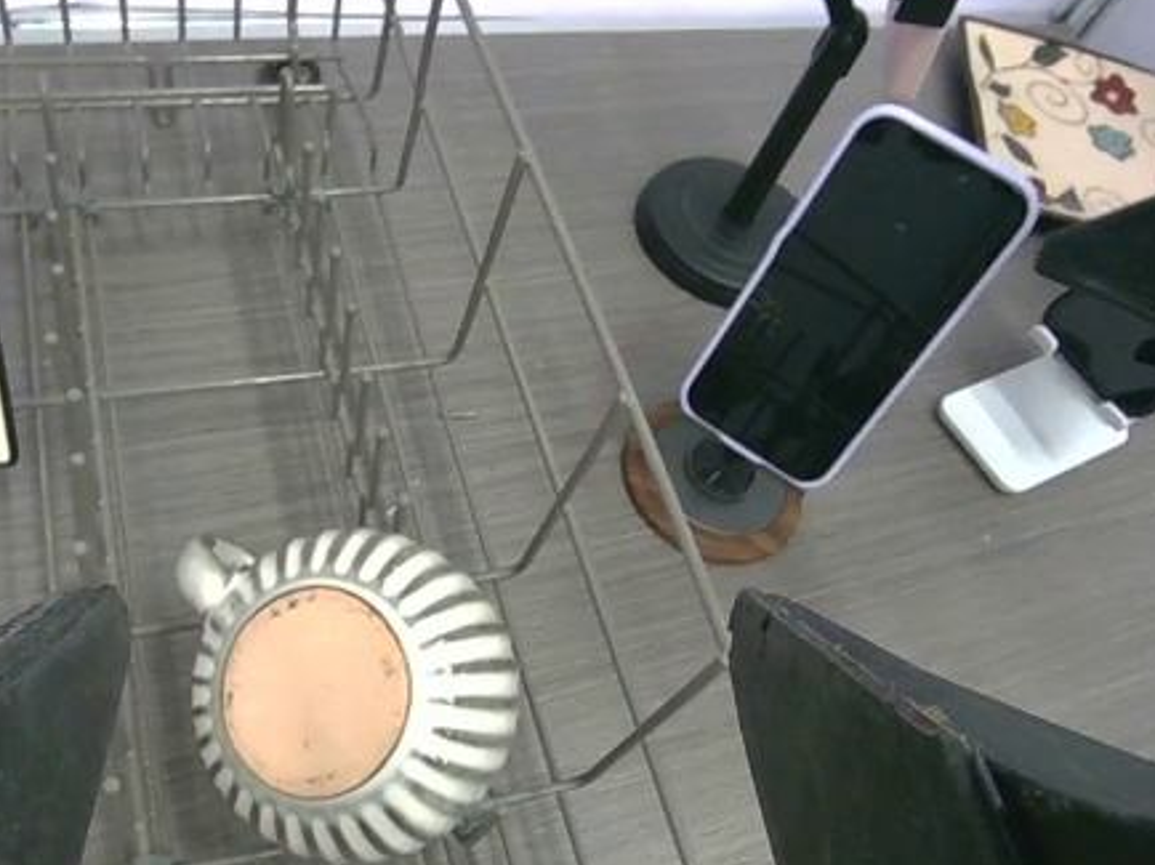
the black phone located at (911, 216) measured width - 0.075 m
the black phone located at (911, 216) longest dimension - 0.149 m
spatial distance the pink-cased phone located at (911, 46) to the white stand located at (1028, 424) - 0.236 m
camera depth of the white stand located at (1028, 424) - 0.582 m
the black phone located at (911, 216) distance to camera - 0.388 m
